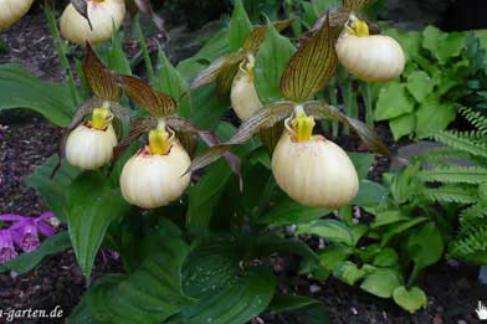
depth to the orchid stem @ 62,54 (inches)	34
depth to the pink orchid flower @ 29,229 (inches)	39
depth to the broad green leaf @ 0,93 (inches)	33
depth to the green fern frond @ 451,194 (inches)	38
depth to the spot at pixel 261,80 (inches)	30
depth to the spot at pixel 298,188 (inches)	28
